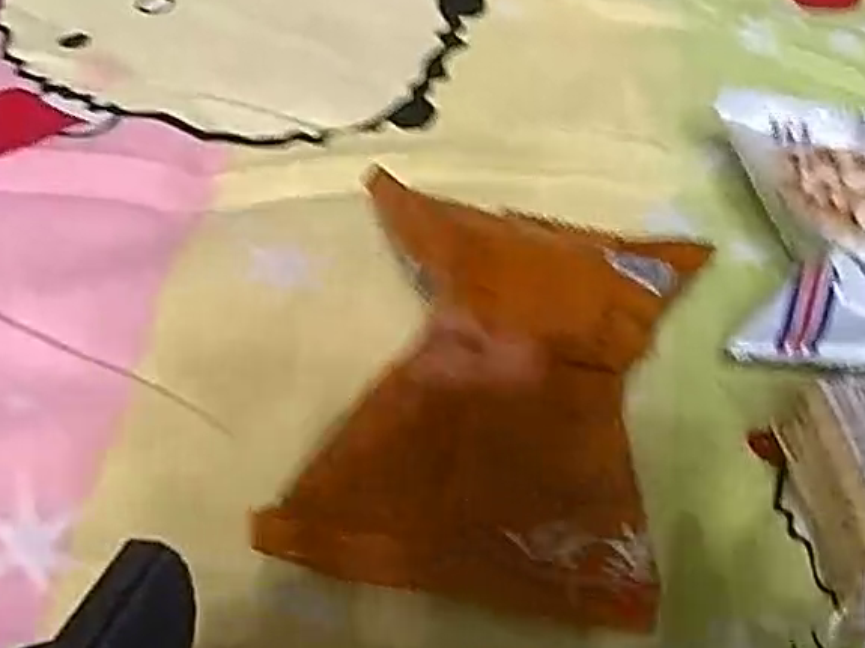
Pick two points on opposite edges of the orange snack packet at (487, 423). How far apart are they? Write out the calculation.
Real size ≈ 7.6 cm
Edge pixels: (447, 597), (535, 218)
Apparent size = √((535 - 447)² + (597 - 218)²) = 389 px
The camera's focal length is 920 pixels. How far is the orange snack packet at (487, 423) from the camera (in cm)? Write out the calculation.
Depth = focal length · real size / apparent size = 920 · 7.6 / 389 = 18.0 cm
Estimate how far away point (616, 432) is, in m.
0.169
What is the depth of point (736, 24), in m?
0.306
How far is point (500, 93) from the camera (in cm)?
26.4
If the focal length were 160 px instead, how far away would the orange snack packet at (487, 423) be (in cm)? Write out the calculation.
Depth = focal length · real size / apparent size = 160 · 7.6 / 389 = 3.1 cm
